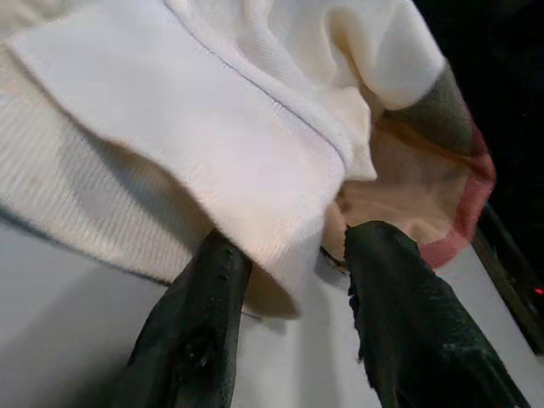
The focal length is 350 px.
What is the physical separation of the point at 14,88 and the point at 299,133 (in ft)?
0.24

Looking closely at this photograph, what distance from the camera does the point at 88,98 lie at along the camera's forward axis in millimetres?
82

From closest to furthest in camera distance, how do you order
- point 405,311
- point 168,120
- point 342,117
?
point 405,311
point 168,120
point 342,117

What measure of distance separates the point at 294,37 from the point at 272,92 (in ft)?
0.12

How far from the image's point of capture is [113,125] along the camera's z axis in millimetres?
80

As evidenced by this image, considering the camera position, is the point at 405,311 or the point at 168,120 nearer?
the point at 405,311

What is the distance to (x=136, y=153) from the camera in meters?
0.08

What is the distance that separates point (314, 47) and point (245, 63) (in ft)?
0.12

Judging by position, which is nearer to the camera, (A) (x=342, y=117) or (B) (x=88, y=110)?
(B) (x=88, y=110)

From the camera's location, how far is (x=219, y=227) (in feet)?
0.26

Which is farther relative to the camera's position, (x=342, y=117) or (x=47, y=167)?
(x=342, y=117)

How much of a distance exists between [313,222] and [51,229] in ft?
0.22

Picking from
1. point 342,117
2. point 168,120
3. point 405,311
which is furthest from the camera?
point 342,117

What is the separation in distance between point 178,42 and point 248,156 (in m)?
0.04

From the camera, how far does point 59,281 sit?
0.240 ft

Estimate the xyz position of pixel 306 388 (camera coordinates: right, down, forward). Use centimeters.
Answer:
(1.2, 6.1, 10.9)

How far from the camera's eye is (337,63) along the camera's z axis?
128mm

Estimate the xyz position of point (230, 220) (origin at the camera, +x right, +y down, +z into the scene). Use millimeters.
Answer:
(-9, 5, 78)

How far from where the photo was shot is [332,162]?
109mm

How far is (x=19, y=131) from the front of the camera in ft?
0.26

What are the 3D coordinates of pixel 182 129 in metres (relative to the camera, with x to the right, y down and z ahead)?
(-0.022, -0.017, 0.085)

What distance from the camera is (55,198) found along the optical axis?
8.1cm

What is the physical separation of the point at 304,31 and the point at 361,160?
5.4 centimetres
